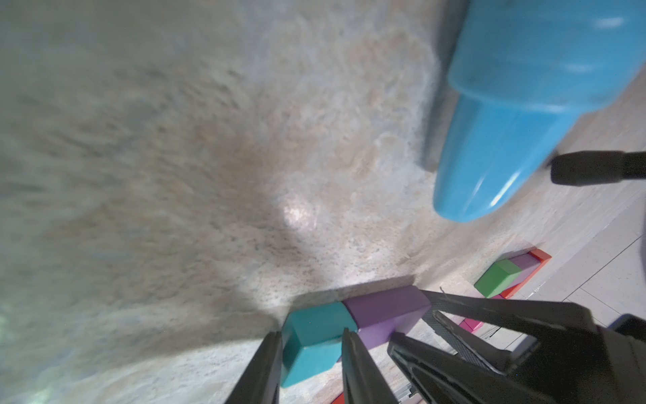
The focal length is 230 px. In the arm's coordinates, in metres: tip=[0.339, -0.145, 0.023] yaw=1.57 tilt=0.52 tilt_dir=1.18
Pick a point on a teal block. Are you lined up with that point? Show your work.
Teal block: pixel (313, 329)
Going straight down, the gripper lands at: (314, 339)
Error right in the picture ≈ 0.000 m
Error up in the picture ≈ 0.007 m
Picture right, in the arm's axes = (cos(yaw), sin(yaw)) = (cos(1.57), sin(1.57)) = (0.001, 1.000)
Picture up, in the arm's axes = (-sin(yaw), cos(yaw)) = (-1.000, 0.001)
Move = error right · picture right + error up · picture up = 0.000 · (0.001, 1.000) + 0.007 · (-1.000, 0.001) = (-0.007, 0.000) m
Target = tip + move = (0.339, -0.145) + (-0.007, 0.000) = (0.332, -0.145) m
Distance to move = √((-0.007)² + 0.000²) = 0.007 m
Lined up (within 0.02 m)? 0.007 < 0.02, so yes
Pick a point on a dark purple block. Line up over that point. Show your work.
Dark purple block: pixel (526, 261)
Going straight down, the gripper lands at: (314, 339)
Error right in the picture ≈ 0.245 m
Error up in the picture ≈ -0.084 m (measured in the arm's xy plane; from this camera angle, the point appears above the landing spot)
Picture right, in the arm's axes = (cos(yaw), sin(yaw)) = (cos(1.57), sin(1.57)) = (0.001, 1.000)
Picture up, in the arm's axes = (-sin(yaw), cos(yaw)) = (-1.000, 0.001)
Move = error right · picture right + error up · picture up = 0.245 · (0.001, 1.000) + (-0.084) · (-1.000, 0.001) = (0.084, 0.245) m
Target = tip + move = (0.339, -0.145) + (0.084, 0.245) = (0.423, 0.100) m
Distance to move = √(0.084² + 0.245²) = 0.259 m
Lined up already (within 0.02 m)? 0.259 ≥ 0.02, so no
